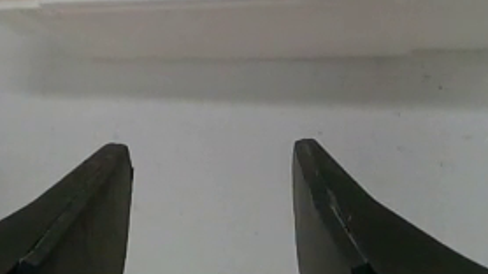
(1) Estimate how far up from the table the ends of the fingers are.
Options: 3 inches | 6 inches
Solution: 6 inches
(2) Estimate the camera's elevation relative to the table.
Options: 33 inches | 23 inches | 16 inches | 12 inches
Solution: 12 inches
